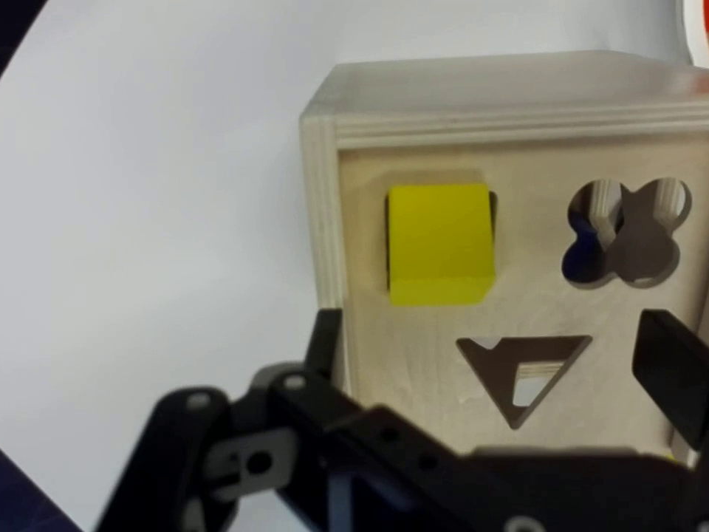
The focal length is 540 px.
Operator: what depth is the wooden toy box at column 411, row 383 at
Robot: Roughly 19.5 cm.
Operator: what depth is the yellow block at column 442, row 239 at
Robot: Roughly 15.8 cm.
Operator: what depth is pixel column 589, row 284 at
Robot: Roughly 17.6 cm.
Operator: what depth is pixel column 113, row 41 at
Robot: Roughly 27.5 cm.
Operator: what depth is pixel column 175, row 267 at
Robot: Roughly 32.7 cm.
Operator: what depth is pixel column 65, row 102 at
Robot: Roughly 28.9 cm.
